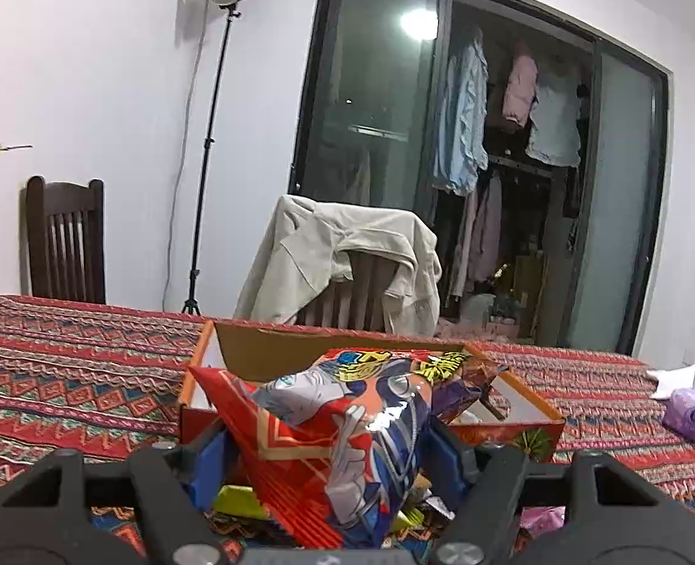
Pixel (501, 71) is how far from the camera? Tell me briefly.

Its depth is about 2.73 m.

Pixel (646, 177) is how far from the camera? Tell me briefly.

Its depth is about 2.43 m.

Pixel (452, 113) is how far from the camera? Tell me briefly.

Its depth is about 2.67 m.

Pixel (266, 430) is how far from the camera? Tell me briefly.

Its depth is about 0.12 m.

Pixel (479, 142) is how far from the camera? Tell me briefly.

Its depth is about 2.72 m.

